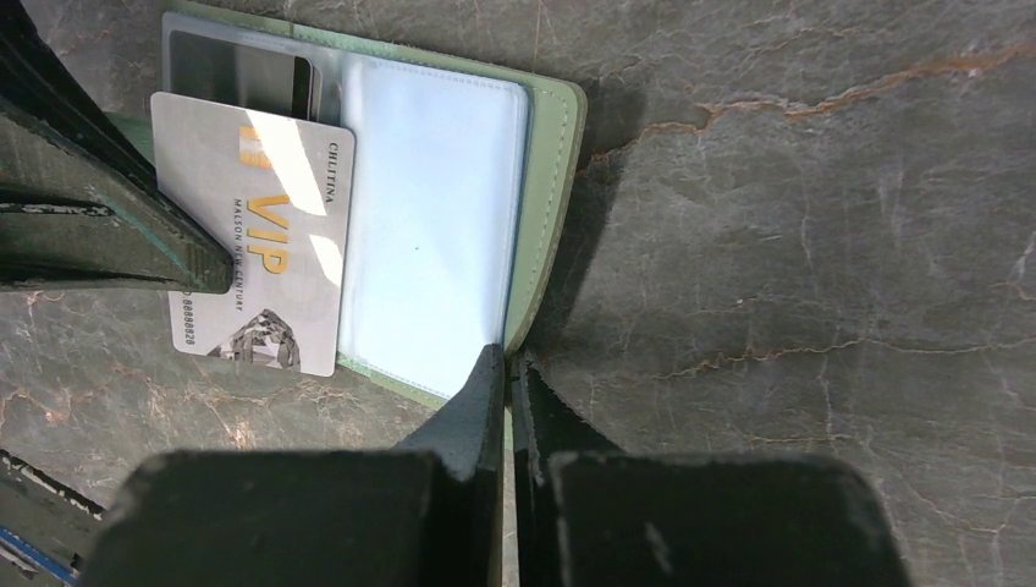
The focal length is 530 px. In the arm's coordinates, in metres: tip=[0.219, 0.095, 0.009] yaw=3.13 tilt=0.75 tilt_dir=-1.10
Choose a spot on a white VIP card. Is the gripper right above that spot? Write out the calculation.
White VIP card: at (253, 168)
Going straight down, the gripper lands at: (518, 347)
Error right in the picture ≈ -0.074 m
Error up in the picture ≈ 0.051 m
Picture right, in the arm's axes = (cos(yaw), sin(yaw)) = (cos(3.13), sin(3.13)) = (-1.000, 0.012)
Picture up, in the arm's axes = (-sin(yaw), cos(yaw)) = (-0.012, -1.000)
Move = error right * picture right + error up * picture up = -0.074 * (-1.000, 0.012) + 0.051 * (-0.012, -1.000) = (0.073, -0.052) m
Goal = tip + move = (0.219, 0.095) + (0.073, -0.052) = (0.292, 0.043) m
Length of the move = sqrt(0.073^2 + (-0.052)^2) = 0.090 m
Lined up (within 0.02 m)? 0.090 >= 0.02, so no
